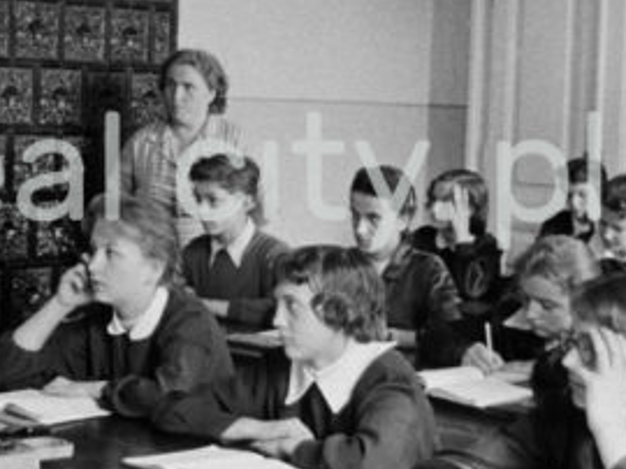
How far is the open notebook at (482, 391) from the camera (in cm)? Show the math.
Edge pixels: (419, 375), (532, 396)
True size: about 28.6 cm
Apparent size = sqrt((532 - 419)^2 + (396 - 375)^2) = 115 px
Focal length: about 1620 px
Depth = focal length * true size / apparent size = 1620 * 28.6 / 115 = 402.9 cm
